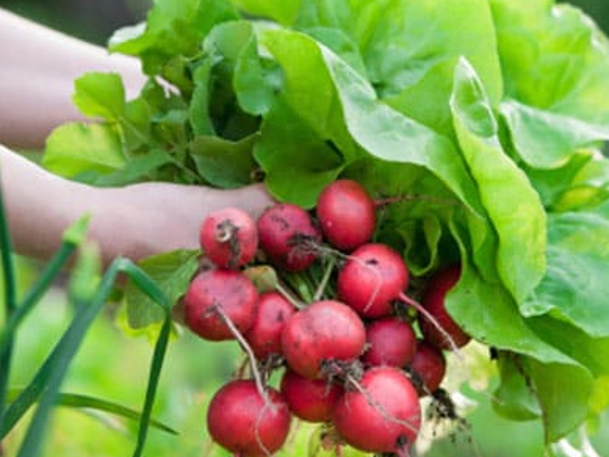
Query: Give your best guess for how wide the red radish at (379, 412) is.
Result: That'd be about 3.2cm.
